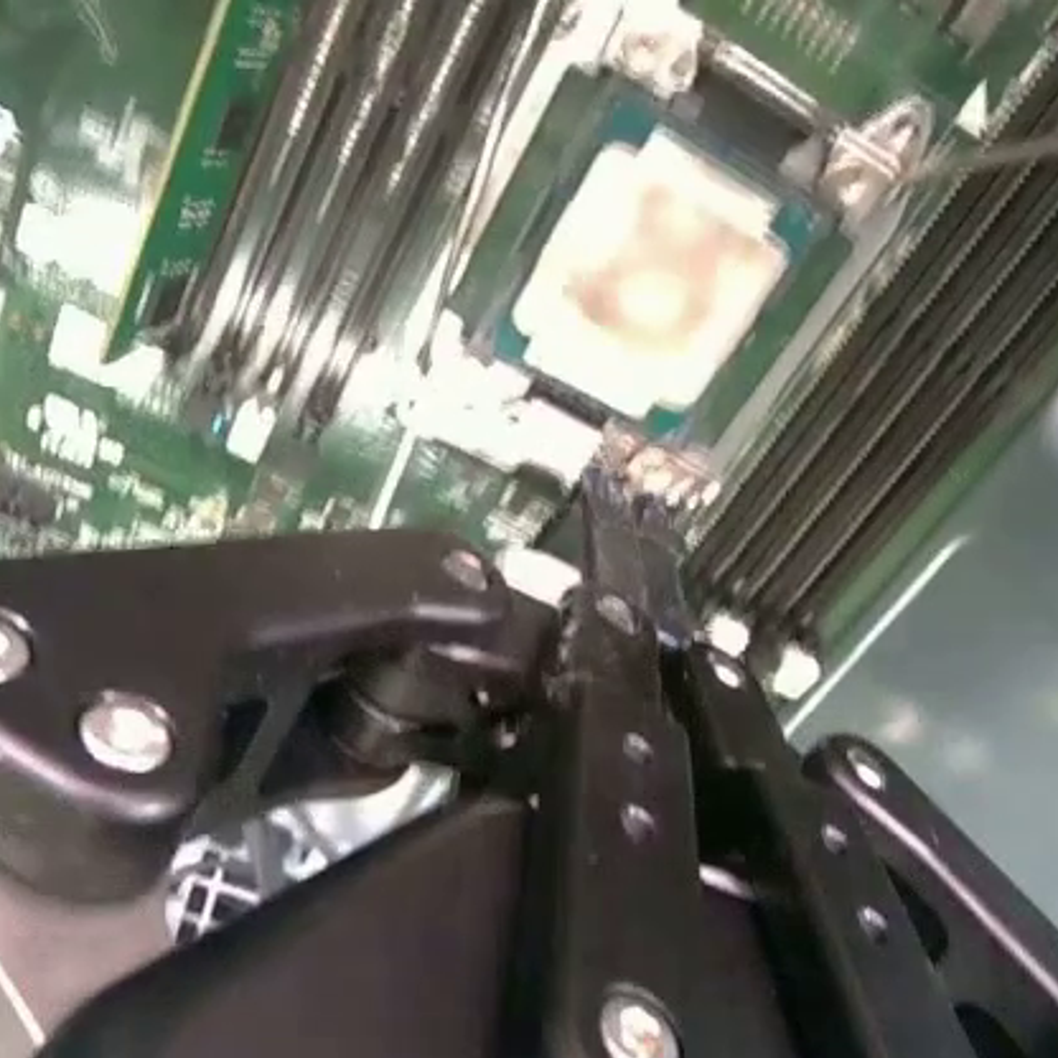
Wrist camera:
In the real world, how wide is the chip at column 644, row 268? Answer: 0.043m.
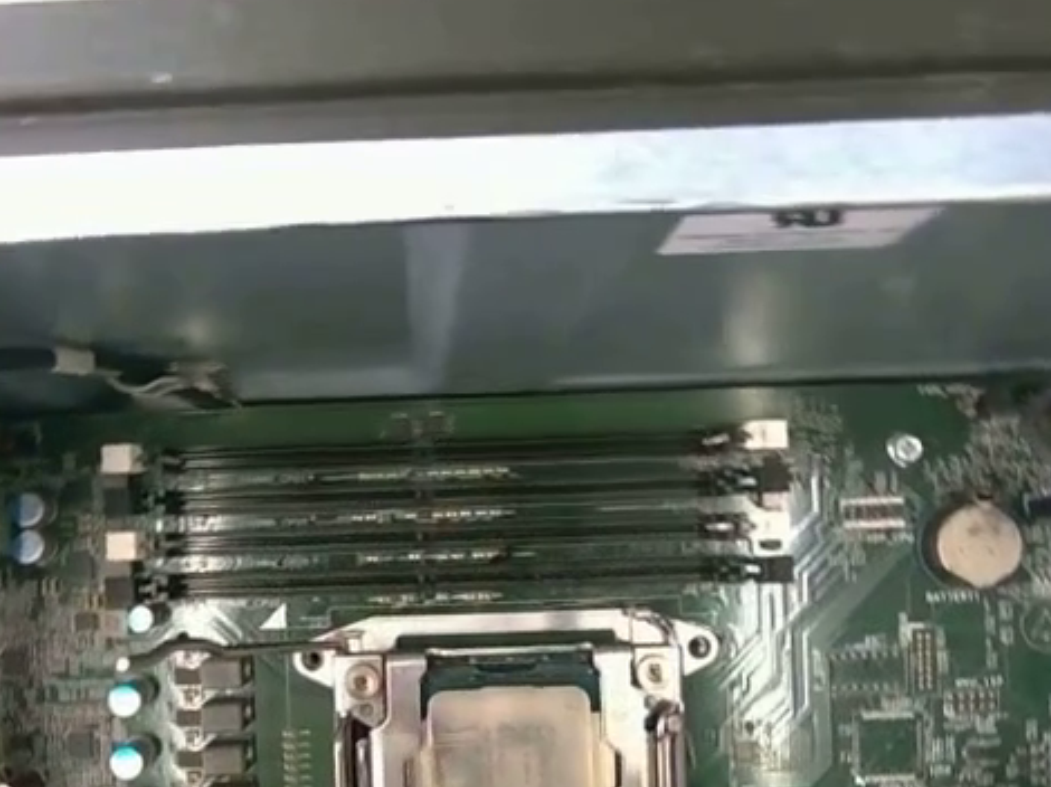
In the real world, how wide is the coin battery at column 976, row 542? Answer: 0.022m.
